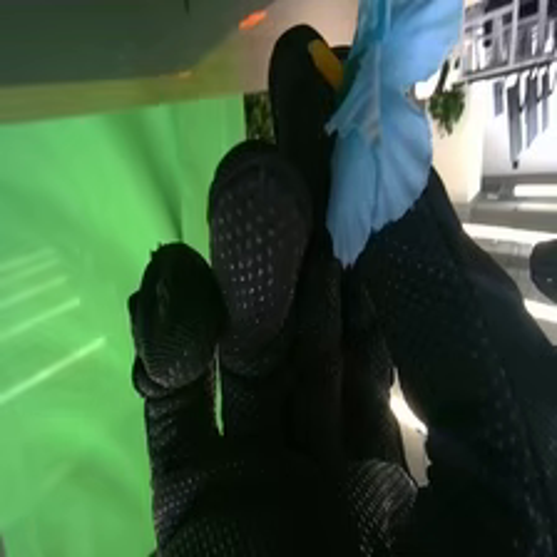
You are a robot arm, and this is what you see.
(1) what is distance of the spot at pixel (68,284) to the camera
Measure in meters. Format: JSON
Solution: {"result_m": 0.980}
(2) Looking at this photo, what's the depth of the spot at pixel (78,366)? Measure in meters. Format: JSON
Solution: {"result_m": 1.010}
(3) What's the camera's distance to the spot at pixel (103,366)? Measure in meters. Format: JSON
Solution: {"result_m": 1.066}
(4) the spot at pixel (75,468) further than 0.6 meters from cam
Format: JSON
Solution: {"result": true}
(5) Depth reading at the spot at pixel (142,165)? Measure in meters. Format: JSON
Solution: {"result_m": 1.100}
(6) depth of the spot at pixel (100,414)
Measure in meters. Format: JSON
Solution: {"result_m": 1.068}
(7) What's the range from the camera to the spot at pixel (75,466)? Measure in meters. Format: JSON
Solution: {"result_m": 1.016}
